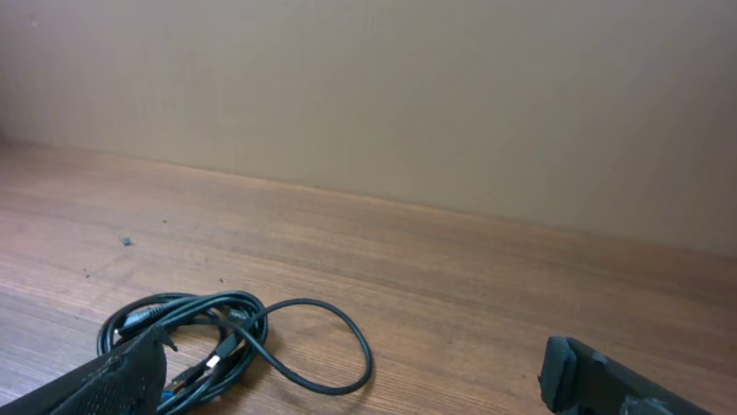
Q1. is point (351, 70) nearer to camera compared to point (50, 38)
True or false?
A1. true

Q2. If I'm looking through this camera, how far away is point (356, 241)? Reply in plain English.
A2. 0.524m or so.

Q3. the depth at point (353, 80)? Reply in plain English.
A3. The depth is 0.600m.

